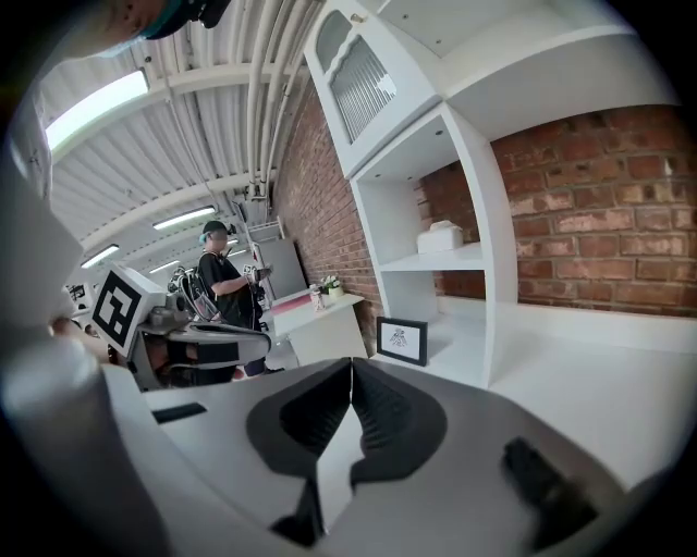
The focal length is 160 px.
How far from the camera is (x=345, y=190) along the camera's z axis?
96.2 cm

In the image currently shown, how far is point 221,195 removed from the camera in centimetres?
244.6

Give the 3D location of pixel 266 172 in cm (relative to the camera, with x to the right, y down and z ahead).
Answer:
(-126.4, -152.8, 200.1)

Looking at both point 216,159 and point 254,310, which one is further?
point 216,159

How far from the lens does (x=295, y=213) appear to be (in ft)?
6.45

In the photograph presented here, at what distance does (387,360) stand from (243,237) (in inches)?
165.77

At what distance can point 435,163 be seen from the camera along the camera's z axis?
35.9 centimetres

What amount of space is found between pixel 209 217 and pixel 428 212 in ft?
13.60

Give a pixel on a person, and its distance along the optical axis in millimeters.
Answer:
(227, 292), 1023 millimeters

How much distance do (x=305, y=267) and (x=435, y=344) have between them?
2.14 meters

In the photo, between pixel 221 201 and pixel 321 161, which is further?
pixel 221 201

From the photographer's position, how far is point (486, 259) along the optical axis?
0.20 meters

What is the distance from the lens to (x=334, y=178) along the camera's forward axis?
1010 mm

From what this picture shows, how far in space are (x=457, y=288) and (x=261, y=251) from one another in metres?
2.23

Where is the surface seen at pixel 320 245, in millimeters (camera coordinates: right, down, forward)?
(-315, -310, 1575)

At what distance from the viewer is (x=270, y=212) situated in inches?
132.50

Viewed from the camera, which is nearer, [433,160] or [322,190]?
[433,160]

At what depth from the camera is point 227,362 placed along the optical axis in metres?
0.12
